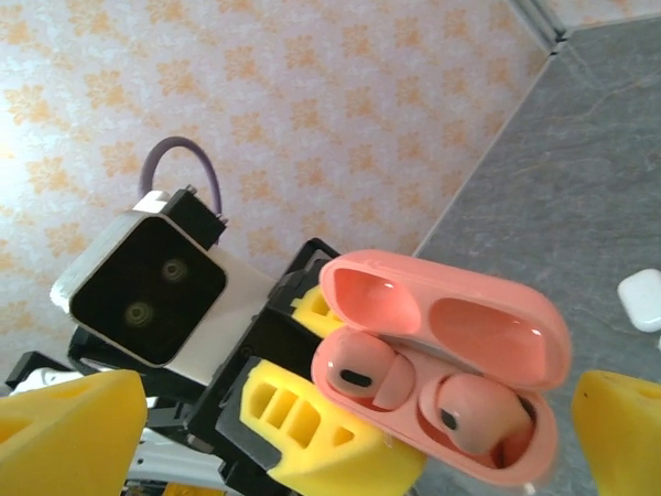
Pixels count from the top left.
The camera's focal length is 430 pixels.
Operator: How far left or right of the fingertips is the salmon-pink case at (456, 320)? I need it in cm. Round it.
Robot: 2 cm right, roughly.
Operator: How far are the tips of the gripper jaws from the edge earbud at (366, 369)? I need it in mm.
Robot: 6 mm away.
